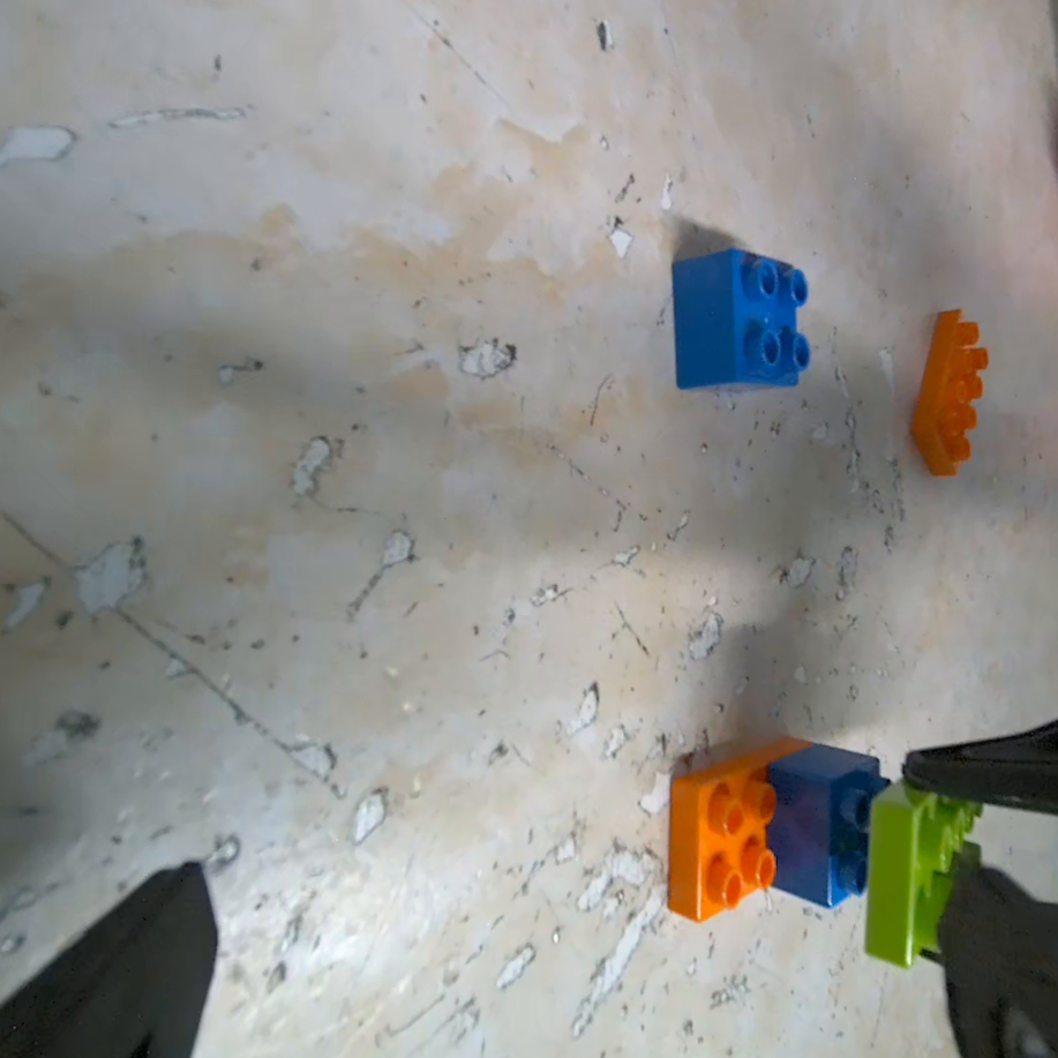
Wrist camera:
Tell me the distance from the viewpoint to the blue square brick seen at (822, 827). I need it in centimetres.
~19.9 centimetres

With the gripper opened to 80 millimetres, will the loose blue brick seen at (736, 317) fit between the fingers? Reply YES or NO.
YES

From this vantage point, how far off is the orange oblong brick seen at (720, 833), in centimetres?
~19.5 centimetres

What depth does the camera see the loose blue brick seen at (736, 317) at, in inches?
~7.6 inches

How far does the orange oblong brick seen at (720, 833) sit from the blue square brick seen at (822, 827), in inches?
~1.1 inches

